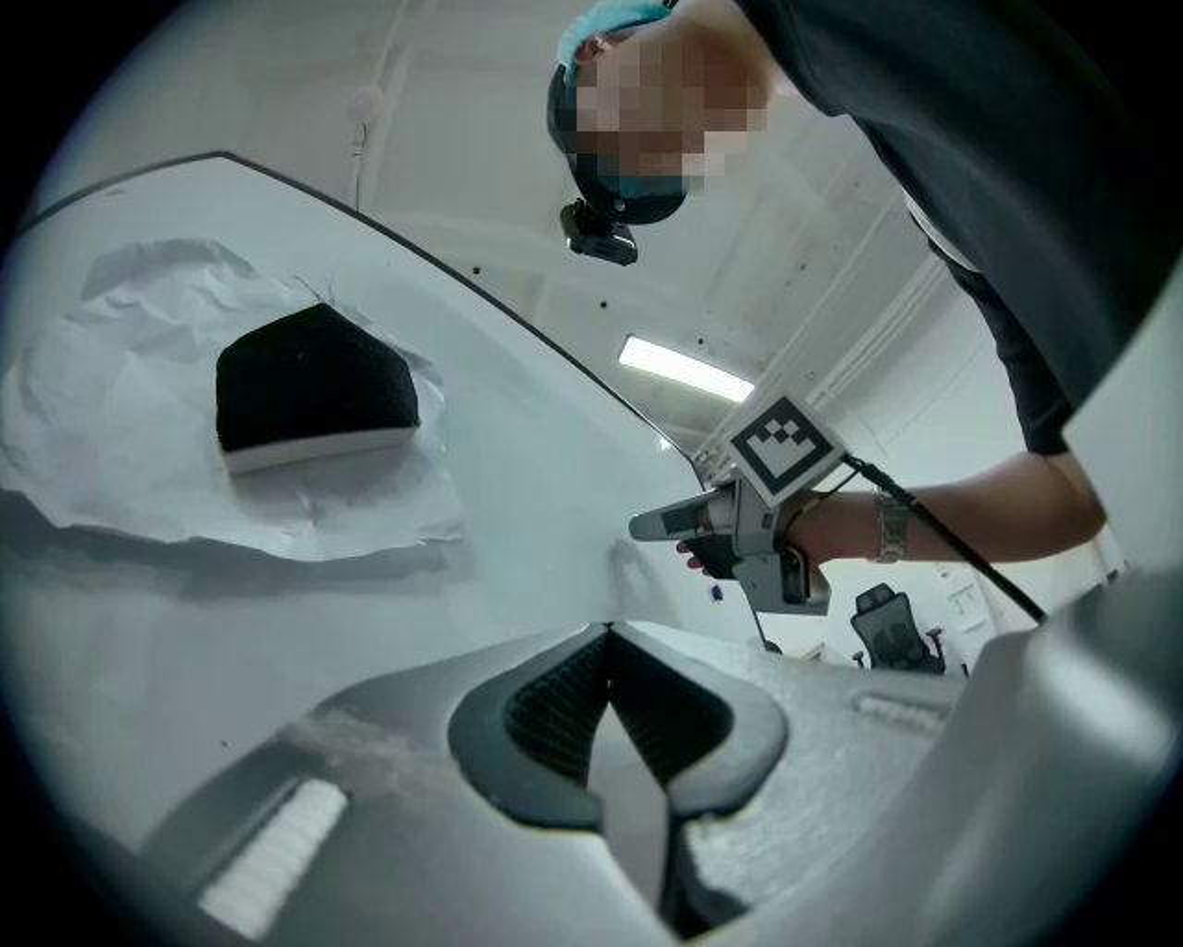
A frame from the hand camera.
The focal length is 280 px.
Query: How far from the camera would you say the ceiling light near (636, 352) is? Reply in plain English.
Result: Roughly 1.71 m.
